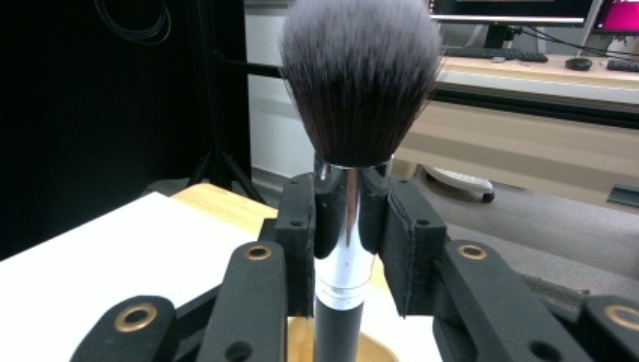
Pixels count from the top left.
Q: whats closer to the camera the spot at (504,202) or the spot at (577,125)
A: The spot at (577,125) is closest.
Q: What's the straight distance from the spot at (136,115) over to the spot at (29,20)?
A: Straight line: 45.0 centimetres.
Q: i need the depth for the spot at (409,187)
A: That's 10.0 centimetres.
